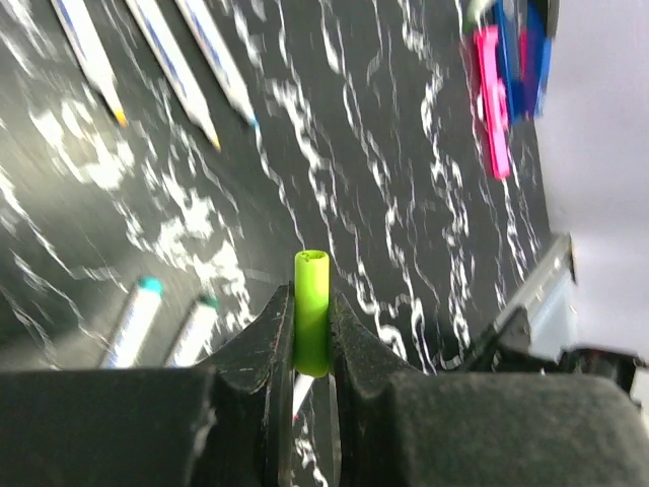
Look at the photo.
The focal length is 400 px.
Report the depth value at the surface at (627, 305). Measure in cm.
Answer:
63 cm
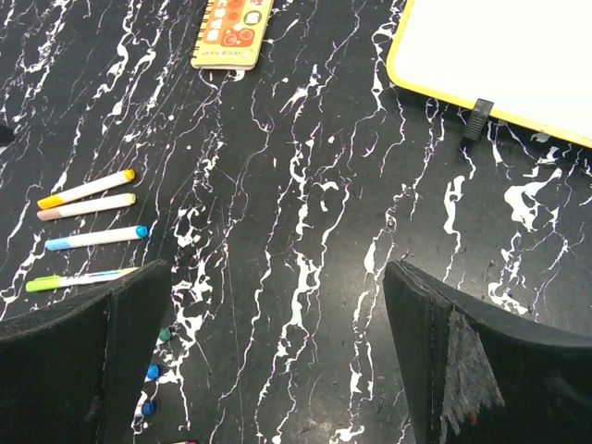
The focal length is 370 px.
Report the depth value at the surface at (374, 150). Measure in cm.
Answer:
34 cm
